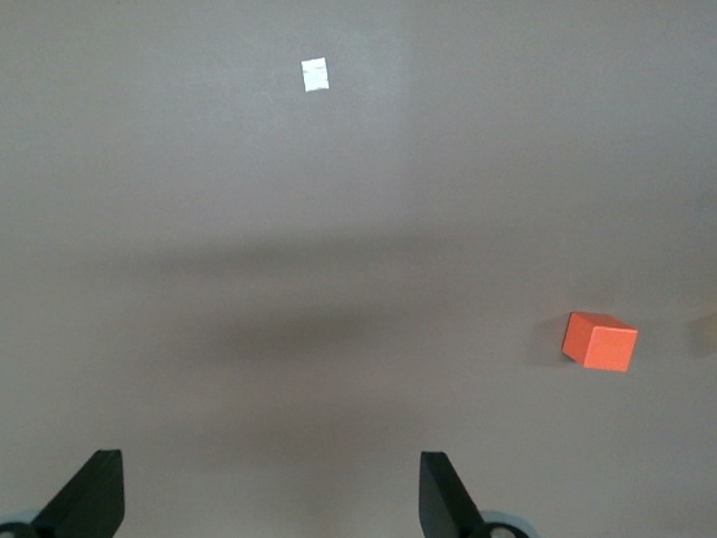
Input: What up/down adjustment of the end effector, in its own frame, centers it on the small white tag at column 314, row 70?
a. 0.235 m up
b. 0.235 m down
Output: a. 0.235 m up
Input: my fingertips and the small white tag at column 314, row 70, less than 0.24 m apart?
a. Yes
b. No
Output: b. No
